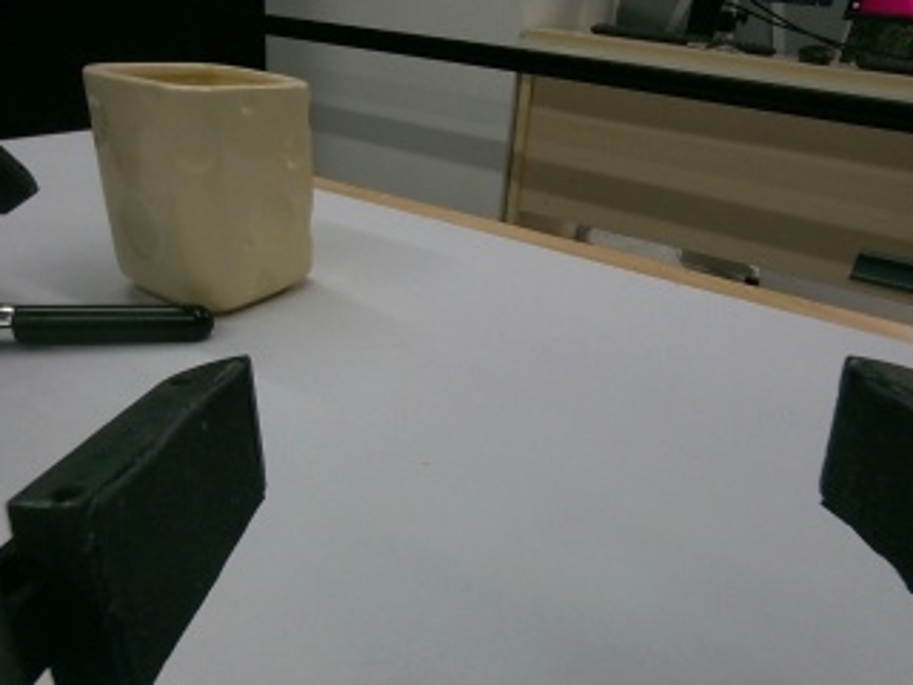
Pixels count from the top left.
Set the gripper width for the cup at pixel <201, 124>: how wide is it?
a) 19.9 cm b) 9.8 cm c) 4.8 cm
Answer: b
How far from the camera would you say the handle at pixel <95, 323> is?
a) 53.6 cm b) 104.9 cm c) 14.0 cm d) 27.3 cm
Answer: d
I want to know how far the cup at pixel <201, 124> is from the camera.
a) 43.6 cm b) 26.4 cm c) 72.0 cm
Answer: b
